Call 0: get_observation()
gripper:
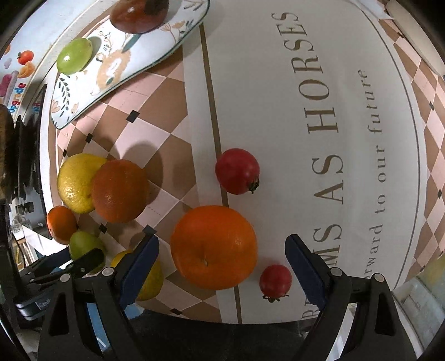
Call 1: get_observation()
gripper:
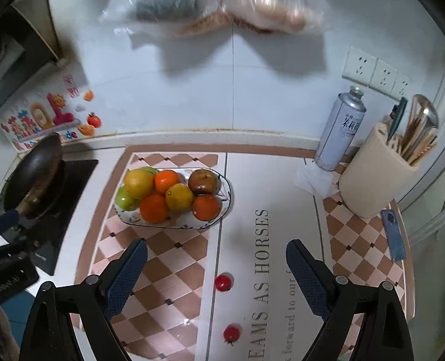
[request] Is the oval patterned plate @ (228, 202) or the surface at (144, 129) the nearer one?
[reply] the oval patterned plate @ (228, 202)
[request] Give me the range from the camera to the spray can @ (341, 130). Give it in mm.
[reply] approximately 362mm
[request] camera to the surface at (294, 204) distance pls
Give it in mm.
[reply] approximately 408mm
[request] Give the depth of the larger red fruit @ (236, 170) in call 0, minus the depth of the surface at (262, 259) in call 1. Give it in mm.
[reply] -222mm
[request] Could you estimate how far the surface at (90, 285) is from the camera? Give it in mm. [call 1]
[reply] approximately 57mm
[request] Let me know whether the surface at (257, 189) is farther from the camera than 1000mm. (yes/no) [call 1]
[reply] no
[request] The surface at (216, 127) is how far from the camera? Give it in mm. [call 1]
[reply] approximately 501mm
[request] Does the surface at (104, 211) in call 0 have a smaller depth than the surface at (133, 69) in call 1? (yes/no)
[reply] yes
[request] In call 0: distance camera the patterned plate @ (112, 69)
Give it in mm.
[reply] approximately 136mm
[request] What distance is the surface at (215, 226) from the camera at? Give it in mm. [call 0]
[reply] approximately 103mm
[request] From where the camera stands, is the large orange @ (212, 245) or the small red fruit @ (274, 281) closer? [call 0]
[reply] the large orange
